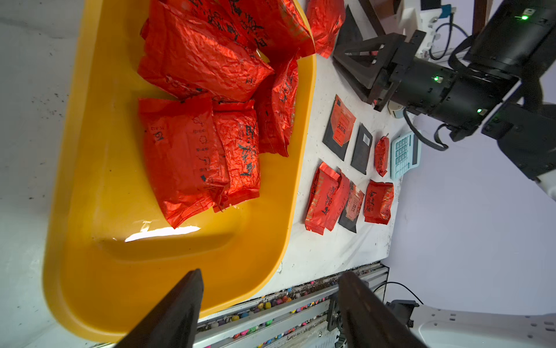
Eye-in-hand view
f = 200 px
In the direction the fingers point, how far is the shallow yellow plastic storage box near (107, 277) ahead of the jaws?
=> 3.0 centimetres.
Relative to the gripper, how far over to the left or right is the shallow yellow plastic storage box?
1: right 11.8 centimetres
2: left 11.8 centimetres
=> 2
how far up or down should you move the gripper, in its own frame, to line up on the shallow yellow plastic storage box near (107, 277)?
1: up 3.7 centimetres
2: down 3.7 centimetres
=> 2
